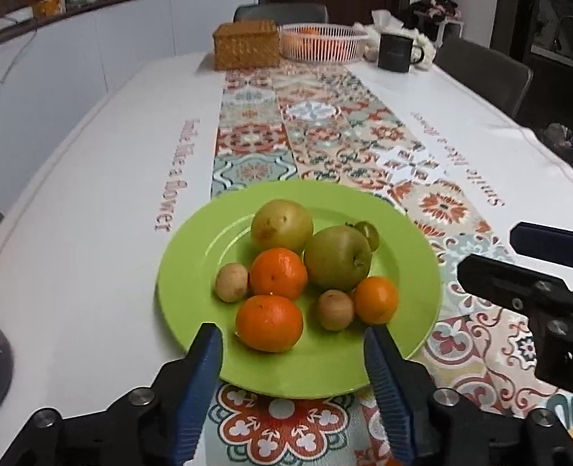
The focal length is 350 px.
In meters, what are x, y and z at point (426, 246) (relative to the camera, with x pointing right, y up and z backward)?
(0.118, -0.011, -0.273)

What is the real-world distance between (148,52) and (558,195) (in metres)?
1.914

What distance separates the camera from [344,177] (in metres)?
0.391

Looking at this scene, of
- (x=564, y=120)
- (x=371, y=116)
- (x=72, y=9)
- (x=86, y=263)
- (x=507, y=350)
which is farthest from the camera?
(x=564, y=120)

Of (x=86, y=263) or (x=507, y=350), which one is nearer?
(x=507, y=350)

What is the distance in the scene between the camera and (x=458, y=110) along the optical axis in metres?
0.599

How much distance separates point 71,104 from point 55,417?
5.265ft

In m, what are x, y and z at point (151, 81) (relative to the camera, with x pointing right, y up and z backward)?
(-0.332, 0.374, -0.745)

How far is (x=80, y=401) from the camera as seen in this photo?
0.190 m

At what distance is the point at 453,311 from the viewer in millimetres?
248

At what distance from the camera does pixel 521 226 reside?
0.161m

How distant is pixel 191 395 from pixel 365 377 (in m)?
0.135

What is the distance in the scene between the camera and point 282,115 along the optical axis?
53.1cm

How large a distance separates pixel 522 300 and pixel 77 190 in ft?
1.533

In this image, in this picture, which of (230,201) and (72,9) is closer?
(230,201)

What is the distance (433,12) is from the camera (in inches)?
63.29

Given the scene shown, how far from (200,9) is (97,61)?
605 mm

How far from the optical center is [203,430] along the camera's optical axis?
0.183 metres

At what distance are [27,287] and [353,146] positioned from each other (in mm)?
427

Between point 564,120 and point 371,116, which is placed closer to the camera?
point 371,116

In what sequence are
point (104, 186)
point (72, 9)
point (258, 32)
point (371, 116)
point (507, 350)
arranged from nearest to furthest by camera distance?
point (507, 350) < point (104, 186) < point (371, 116) < point (258, 32) < point (72, 9)

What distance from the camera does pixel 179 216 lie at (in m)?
0.340

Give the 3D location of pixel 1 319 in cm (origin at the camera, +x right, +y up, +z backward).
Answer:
(-26.9, -7.8, -23.5)
